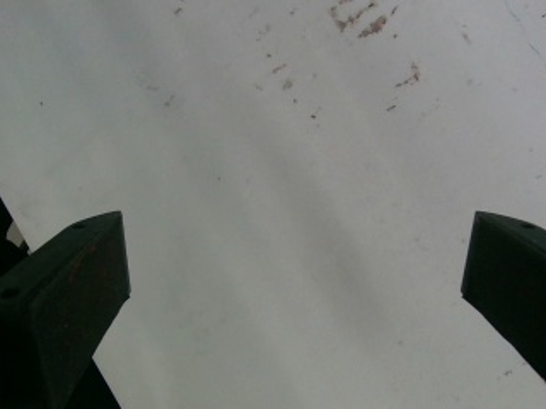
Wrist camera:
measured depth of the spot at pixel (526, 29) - 194 millimetres
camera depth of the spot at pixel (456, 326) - 204 millimetres
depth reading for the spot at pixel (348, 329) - 209 millimetres
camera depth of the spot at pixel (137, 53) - 211 millimetres
